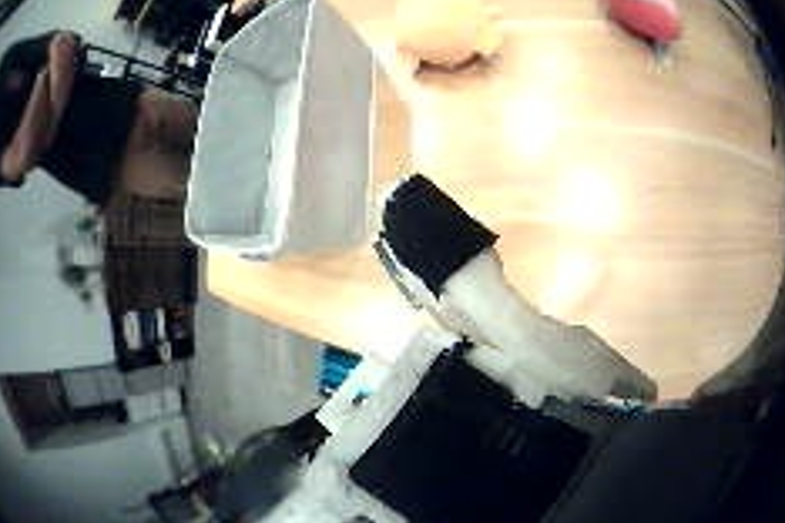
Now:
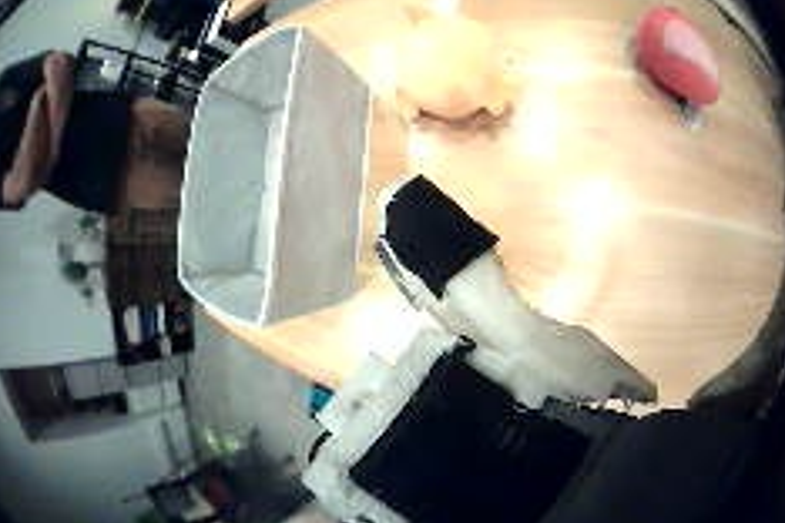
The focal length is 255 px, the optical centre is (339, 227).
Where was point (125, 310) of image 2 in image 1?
[125, 315]
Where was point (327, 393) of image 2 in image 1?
[336, 358]
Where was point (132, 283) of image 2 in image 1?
[132, 287]
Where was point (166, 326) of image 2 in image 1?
[166, 332]
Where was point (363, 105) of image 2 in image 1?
[368, 66]
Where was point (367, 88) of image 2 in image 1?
[371, 52]
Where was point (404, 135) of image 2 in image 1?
[407, 89]
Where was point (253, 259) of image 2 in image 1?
[261, 221]
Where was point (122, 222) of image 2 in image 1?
[122, 224]
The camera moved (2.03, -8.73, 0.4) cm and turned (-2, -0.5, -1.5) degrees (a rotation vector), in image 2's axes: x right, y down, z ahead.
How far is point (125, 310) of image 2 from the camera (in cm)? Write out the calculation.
In image 1: (125, 315)
Lens distortion: too large to triangulate
Estimated depth ≈ 176.6 cm
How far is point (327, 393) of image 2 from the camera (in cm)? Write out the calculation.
In image 1: (336, 358)
Lens distortion: too large to triangulate
Estimated depth ≈ 46.0 cm
